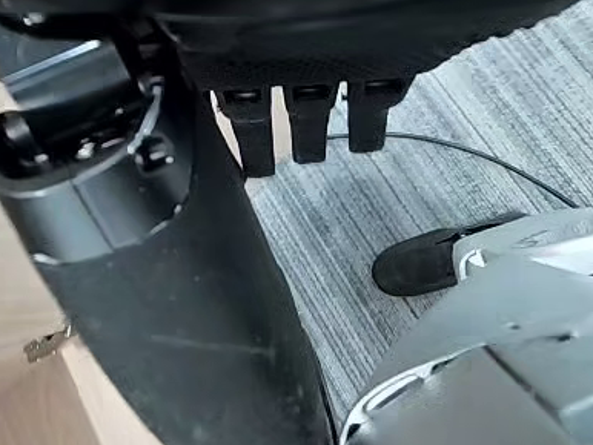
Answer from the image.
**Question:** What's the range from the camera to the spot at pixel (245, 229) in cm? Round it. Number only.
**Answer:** 7

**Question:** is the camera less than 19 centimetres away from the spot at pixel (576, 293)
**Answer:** Yes

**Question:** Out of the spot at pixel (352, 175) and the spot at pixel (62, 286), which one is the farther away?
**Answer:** spot at pixel (352, 175)

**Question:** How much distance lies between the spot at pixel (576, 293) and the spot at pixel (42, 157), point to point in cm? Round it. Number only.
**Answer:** 14

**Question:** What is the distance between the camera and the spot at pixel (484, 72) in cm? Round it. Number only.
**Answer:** 60

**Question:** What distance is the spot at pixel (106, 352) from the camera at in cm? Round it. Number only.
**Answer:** 7

